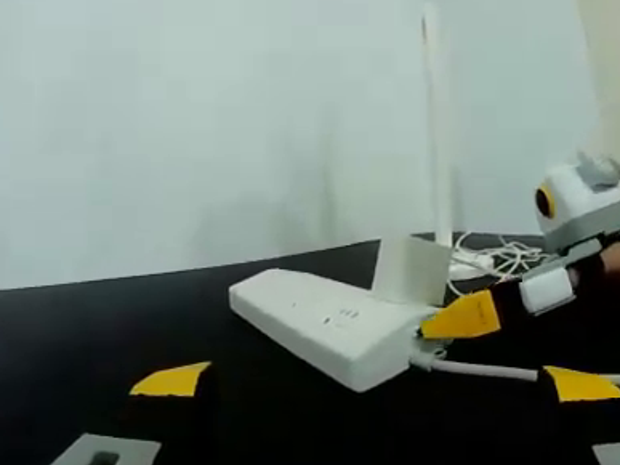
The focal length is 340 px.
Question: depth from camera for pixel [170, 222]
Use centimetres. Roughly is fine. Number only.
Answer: 58

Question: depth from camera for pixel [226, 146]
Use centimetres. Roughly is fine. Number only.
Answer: 63

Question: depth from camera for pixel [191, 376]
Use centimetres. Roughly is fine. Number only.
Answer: 10

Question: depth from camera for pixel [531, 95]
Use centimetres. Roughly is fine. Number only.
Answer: 68

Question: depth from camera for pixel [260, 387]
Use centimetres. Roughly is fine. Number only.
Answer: 20

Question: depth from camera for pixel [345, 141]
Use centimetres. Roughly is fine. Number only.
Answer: 78

